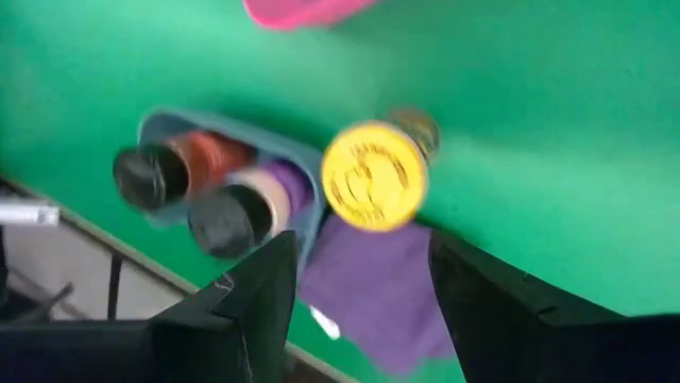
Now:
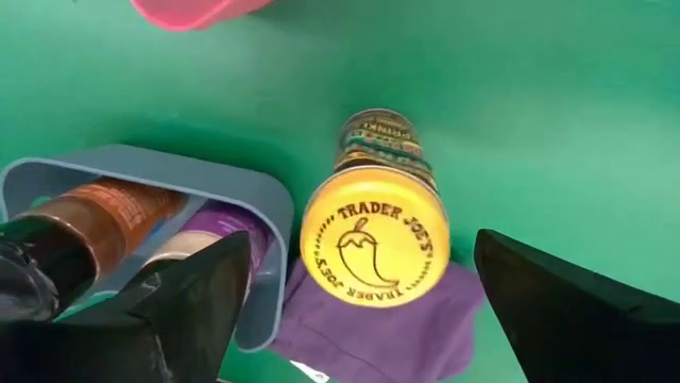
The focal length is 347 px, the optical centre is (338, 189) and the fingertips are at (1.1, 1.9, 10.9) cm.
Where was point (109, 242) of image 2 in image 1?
[200, 171]
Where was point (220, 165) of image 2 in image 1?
[285, 137]
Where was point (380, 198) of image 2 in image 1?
[380, 143]
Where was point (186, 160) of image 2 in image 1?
[261, 129]
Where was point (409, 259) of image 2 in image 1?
[391, 189]
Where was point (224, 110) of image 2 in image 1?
[294, 95]
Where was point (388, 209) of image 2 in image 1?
[384, 151]
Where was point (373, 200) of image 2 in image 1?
[375, 143]
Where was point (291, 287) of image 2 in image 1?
[320, 242]
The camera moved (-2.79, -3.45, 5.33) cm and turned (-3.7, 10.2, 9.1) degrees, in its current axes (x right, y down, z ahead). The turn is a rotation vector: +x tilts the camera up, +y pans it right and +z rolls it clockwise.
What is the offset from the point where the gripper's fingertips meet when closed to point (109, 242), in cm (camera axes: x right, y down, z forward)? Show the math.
Same point in image 1: (200, 171)
Lens distortion: small
Without the rotation = (200, 171) rotated by (3.7, -10.2, -9.1) degrees = (119, 175)
Disparity in y = 175 - 242 = -67 px
Pixels from centre = 175 - 189 = -14 px
Depth = (focal length * move down - pixels from centre * move ahead) / disparity = (347 * (-3.45) - (-14) * 5.33) / (-67) = (-1197.15 - (-74.62)) / (-67) = -1122.53 / (-67) = 16.8 cm
Right of the camera = (x - centre x) * depth / focal length = (109 - 338) * 16.8 / 347 = -11.1 cm
Down from the camera = (y - centre y) * depth / focal length = (242 - 189) * 16.8 / 347 = 2.6 cm
From the fingertips = (right, down, depth) - fingertips = (-11.1, 2.6, 16.8) - (1.1, 1.9, 10.9) = (-12.2, 0.7, 5.9) cm
Would the fingertips close on that exact spot? no
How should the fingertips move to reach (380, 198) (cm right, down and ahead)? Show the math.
Same point in image 1: (380, 143)
Lens distortion: small
Without the rotation = (380, 143) rotated by (3.7, -10.2, -9.1) degrees = (309, 119)
Disparity in y = 119 - 198 = -79 px
Pixels from centre = 119 - 189 = -70 px
Depth = (focal length * move down - pixels from centre * move ahead) / disparity = (347 * (-3.45) - (-70) * 5.33) / (-79) = (-1197.15 - (-373.1)) / (-79) = -824.05 / (-79) = 10.4 cm
Right of the camera = (x - centre x) * depth / focal length = (380 - 338) * 10.4 / 347 = 1.3 cm
Down from the camera = (y - centre y) * depth / focal length = (198 - 189) * 10.4 / 347 = 0.3 cm
From the fingertips = (right, down, depth) - fingertips = (1.3, 0.3, 10.4) - (1.1, 1.9, 10.9) = (0.2, -1.6, -0.5) cm
Would the fingertips close on that exact spot? maybe
